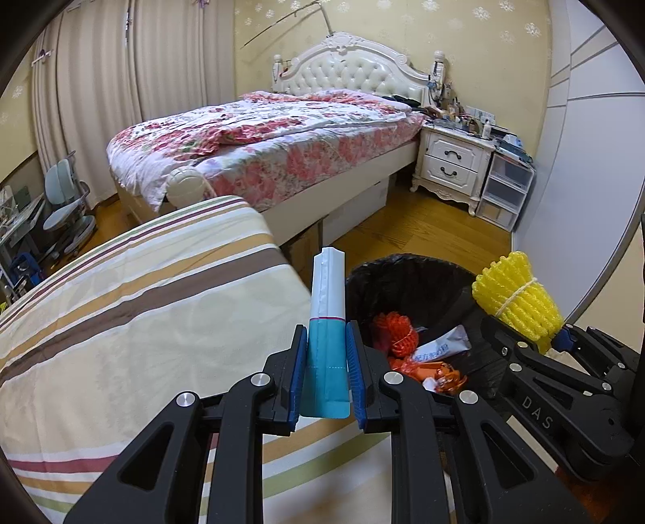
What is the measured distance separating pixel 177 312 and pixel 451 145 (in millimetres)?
1759

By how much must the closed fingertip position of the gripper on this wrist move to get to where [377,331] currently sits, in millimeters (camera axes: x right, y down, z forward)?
(78, 57, 233)

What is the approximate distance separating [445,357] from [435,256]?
0.99 m

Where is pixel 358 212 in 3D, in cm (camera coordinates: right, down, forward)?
(18.4, -32.8, 134.1)

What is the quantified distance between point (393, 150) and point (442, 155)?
45.4 cm

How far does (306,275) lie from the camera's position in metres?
1.11

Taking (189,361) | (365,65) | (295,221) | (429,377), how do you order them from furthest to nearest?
1. (365,65)
2. (295,221)
3. (429,377)
4. (189,361)

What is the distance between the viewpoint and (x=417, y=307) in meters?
0.38

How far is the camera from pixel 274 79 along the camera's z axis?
219.3cm

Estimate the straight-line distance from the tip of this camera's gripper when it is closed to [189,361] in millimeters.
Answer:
109

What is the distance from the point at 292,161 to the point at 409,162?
3.906 ft

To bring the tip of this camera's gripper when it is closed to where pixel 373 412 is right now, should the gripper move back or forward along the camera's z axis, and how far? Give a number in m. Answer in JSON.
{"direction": "back", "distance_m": 0.064}

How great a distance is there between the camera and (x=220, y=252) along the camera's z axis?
9.72 inches

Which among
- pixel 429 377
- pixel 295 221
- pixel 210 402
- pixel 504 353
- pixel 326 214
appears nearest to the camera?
pixel 210 402

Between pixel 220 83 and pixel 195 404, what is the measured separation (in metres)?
3.36

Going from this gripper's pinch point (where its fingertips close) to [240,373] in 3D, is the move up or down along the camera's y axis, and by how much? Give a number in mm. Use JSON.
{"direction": "down", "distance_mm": 36}

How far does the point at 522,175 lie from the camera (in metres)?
1.17

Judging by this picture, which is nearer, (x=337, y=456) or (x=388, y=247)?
(x=337, y=456)

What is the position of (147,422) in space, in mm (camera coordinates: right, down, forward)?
(-123, 105, 113)

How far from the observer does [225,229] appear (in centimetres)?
27.9

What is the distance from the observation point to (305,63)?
6.167 feet

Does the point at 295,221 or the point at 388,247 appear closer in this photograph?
the point at 295,221

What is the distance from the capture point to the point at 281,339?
17.7 cm

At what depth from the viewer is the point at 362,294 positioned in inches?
13.43

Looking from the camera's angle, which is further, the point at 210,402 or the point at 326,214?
the point at 326,214

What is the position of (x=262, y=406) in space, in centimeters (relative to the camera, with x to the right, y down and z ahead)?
(-2.0, 4.3, 6.9)
